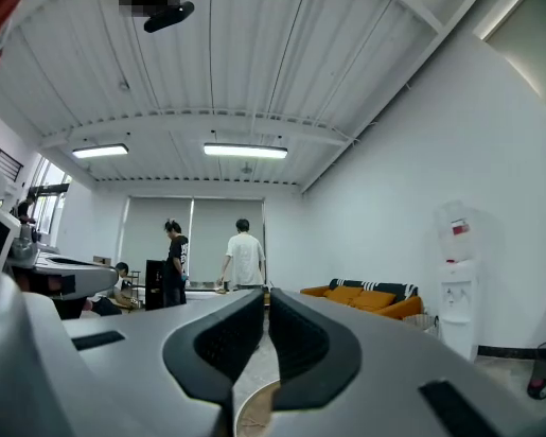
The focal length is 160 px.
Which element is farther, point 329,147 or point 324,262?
point 324,262

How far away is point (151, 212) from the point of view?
10.698 ft

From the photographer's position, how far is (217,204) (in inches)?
143.15

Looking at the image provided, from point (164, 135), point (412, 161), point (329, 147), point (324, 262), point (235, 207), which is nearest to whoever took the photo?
point (412, 161)

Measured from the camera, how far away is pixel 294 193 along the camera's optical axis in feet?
12.841

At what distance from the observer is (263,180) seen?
371.0 centimetres

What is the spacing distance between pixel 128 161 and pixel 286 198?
3.591m

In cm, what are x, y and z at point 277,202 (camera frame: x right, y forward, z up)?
(10.0, 375.9, 38.6)

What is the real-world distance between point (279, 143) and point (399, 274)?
2.462 meters

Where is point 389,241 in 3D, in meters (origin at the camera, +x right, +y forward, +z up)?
(1.378, 1.669, -0.274)

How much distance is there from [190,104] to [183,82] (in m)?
0.322

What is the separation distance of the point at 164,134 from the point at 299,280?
387.0 centimetres

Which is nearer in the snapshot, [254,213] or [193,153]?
[193,153]

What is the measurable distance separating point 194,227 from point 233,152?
2.159m

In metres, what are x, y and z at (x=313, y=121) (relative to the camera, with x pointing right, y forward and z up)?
(0.570, 2.005, 1.349)

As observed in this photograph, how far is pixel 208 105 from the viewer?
166.3 cm

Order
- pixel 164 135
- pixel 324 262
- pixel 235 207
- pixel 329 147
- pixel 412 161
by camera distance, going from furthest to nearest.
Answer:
pixel 235 207, pixel 324 262, pixel 329 147, pixel 164 135, pixel 412 161

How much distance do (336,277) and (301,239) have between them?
131.1 centimetres

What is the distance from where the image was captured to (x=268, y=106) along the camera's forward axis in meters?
1.761

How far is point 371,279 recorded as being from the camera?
1.897 meters

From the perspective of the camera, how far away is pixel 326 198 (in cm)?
303.6

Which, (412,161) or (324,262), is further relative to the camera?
(324,262)

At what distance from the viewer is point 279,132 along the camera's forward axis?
1.966 m
